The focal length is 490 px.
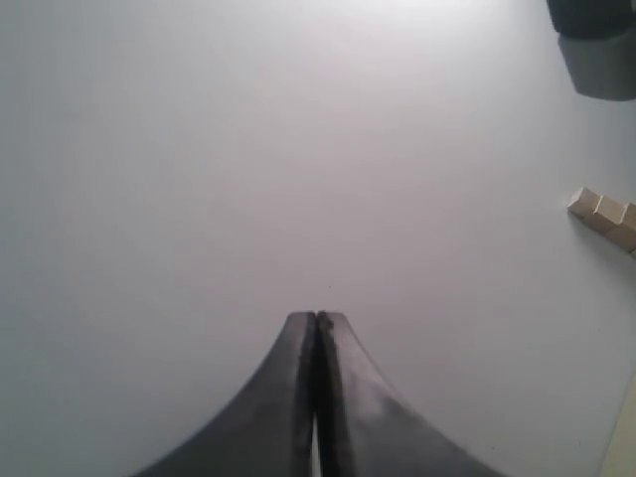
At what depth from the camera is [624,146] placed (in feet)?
3.686

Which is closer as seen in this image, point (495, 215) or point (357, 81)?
point (495, 215)

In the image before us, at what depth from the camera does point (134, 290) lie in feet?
2.588

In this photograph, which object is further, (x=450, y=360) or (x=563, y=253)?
(x=563, y=253)

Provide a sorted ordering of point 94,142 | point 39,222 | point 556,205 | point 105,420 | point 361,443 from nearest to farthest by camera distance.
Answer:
point 361,443 → point 105,420 → point 39,222 → point 94,142 → point 556,205

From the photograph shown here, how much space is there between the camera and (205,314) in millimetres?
789

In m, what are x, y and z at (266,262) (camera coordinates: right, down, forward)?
(-0.086, 0.081, 0.846)

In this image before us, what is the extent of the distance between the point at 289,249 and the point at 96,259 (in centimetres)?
31.7

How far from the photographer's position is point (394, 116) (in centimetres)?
105.7

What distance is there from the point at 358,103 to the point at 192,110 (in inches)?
13.74

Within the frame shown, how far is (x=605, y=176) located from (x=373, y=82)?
1.783ft

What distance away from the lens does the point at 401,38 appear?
1.178 meters

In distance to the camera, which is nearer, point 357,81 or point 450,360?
point 450,360

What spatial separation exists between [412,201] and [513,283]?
0.238 meters

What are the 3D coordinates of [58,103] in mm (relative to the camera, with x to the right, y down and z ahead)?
(-487, -212, 933)

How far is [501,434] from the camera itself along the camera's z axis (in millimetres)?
788

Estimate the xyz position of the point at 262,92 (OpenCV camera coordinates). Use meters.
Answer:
(-0.112, -0.259, 1.030)

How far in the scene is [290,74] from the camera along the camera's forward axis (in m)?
1.066

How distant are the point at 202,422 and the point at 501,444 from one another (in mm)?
466

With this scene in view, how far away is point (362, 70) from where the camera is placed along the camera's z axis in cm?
110.9

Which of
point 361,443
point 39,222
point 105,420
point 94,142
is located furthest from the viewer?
point 94,142

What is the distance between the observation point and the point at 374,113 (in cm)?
105.2

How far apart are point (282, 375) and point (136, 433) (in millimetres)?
714
